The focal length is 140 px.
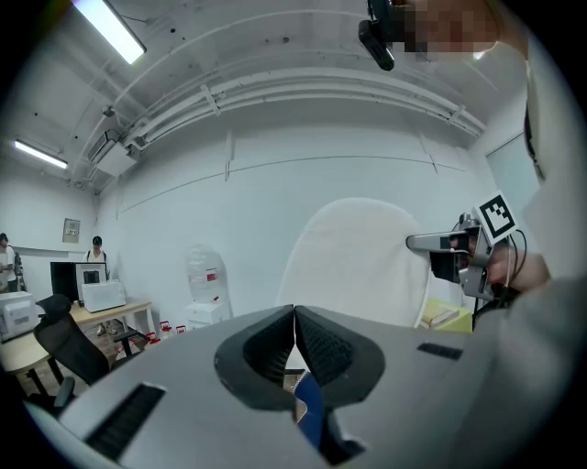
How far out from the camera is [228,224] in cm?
135.6

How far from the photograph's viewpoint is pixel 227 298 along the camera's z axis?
1.253m

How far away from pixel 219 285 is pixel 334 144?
193.2 cm

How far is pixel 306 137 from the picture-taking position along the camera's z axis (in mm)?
1413

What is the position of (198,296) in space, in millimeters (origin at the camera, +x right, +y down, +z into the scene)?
(-848, 548, 1054)

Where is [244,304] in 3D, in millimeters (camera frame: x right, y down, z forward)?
(-477, 682, 1249)

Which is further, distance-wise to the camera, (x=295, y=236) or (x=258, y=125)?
(x=258, y=125)

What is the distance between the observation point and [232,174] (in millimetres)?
1426

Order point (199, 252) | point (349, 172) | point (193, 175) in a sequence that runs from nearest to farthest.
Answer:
point (199, 252), point (349, 172), point (193, 175)

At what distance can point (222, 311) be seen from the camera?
112.6 cm

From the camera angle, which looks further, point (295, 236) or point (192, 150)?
point (192, 150)

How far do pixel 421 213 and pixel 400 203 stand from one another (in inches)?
11.88

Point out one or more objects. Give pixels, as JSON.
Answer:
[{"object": "cushion", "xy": [353, 257]}]

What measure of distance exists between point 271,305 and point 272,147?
1686 millimetres

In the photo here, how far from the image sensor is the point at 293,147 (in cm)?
140.8

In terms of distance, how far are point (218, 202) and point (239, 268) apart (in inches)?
29.68

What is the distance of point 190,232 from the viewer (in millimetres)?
1392

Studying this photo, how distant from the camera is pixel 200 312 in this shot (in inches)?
38.23
